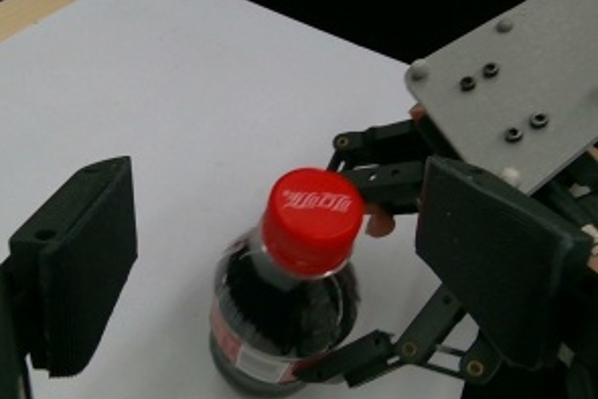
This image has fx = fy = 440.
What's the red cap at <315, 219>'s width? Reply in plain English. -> About 0.029 m across.
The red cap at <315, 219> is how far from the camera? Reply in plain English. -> 0.138 m from the camera.
